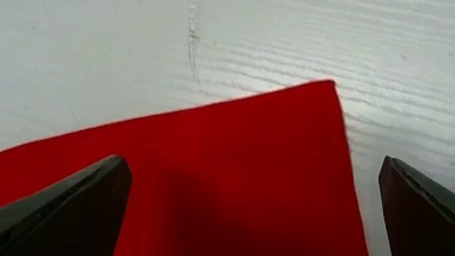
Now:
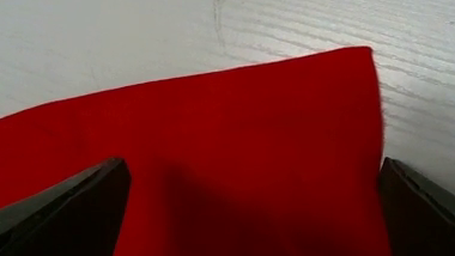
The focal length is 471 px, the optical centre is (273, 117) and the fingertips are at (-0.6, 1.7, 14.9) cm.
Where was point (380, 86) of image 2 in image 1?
[344, 116]
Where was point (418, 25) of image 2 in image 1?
[375, 61]
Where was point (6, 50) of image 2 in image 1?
out of view
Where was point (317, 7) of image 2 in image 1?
[284, 46]
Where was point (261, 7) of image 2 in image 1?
[233, 47]
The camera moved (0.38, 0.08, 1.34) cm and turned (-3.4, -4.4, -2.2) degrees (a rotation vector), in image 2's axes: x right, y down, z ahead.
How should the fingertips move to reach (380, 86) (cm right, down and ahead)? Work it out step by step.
In image 1: (344, 116)
Lens distortion: small
Corrected for the turn = (344, 116) rotated by (3.4, 4.4, 2.2) degrees = (382, 91)
Parallax in y = 91 - 86 = 5 px, too small to triangulate
Depth by eye ≈ 15.1 cm
Right of the camera = (x - centre x) × depth / focal length = (380 - 273) × 15.1 / 471 = 3.4 cm
Down from the camera = (y - centre y) × depth / focal length = (86 - 117) × 15.1 / 471 = -1.0 cm
Offset = (right, down, depth) - fingertips = (3.4, -1.0, 15.1) - (-0.6, 1.7, 14.9) = (4.0, -2.7, 0.2) cm
Between the fingers? no
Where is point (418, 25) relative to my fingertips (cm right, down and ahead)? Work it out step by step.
In image 1: (375, 61)
Lens distortion: small, but the point shifts too little to triangulate reliably
Depth by eye ≈ 14.9 cm
Right of the camera = (x - centre x) × depth / focal length = (418 - 273) × 14.9 / 471 = 4.6 cm
Down from the camera = (y - centre y) × depth / focal length = (25 - 117) × 14.9 / 471 = -2.9 cm
Offset = (right, down, depth) - fingertips = (4.6, -2.9, 14.9) - (-0.6, 1.7, 14.9) = (5.2, -4.6, 0.0) cm
Between the fingers? no
